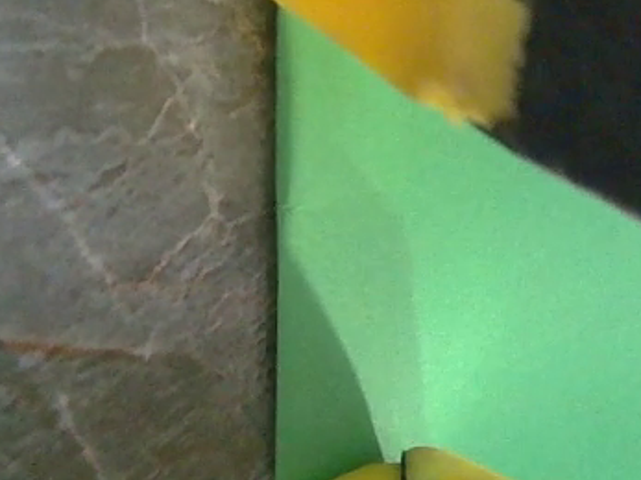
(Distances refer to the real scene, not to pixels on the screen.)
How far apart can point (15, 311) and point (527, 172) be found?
0.069 metres

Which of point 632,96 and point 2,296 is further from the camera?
point 2,296

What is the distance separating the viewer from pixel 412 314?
0.093 metres

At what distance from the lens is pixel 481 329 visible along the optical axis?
3.96 inches

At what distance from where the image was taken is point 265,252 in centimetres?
7.9

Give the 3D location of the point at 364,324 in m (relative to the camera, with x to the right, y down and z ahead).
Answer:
(0.006, 0.010, 0.088)

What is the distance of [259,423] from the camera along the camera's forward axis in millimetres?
81

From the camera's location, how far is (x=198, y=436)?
0.077 metres

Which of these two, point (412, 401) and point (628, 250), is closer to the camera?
point (412, 401)

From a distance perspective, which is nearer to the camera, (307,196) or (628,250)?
(307,196)

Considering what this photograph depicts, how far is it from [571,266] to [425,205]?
1.34 inches

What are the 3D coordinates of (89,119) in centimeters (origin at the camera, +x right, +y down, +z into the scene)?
(-2.0, -1.1, 6.6)

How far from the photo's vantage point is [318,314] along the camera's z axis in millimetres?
84

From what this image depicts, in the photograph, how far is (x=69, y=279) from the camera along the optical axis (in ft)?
0.220

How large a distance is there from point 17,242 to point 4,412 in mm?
15

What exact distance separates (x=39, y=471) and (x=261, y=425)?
0.023 metres

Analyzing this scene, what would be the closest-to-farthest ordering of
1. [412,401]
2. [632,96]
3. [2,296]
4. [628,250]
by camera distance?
[632,96] → [2,296] → [412,401] → [628,250]

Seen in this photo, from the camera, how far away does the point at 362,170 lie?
8.5 centimetres

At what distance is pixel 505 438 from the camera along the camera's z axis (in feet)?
0.347

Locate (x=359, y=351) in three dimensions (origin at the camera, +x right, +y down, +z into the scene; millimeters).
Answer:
(5, 13, 88)

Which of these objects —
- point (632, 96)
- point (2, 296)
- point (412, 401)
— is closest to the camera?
point (632, 96)

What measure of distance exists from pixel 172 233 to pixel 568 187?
0.065m
